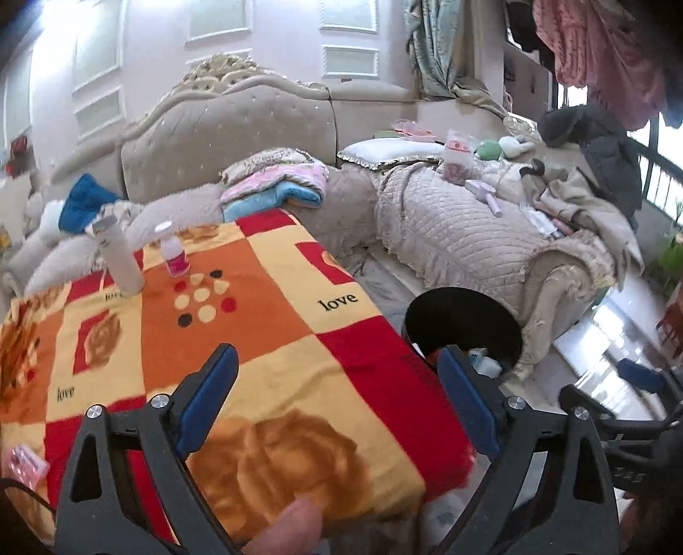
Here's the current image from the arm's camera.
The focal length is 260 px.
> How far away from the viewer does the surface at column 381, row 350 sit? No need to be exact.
~32 cm.
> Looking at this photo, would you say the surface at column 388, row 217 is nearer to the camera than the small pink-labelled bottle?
No.
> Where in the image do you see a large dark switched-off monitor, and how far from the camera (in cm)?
Not in the image.
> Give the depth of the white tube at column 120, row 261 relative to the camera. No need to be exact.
~38 cm.
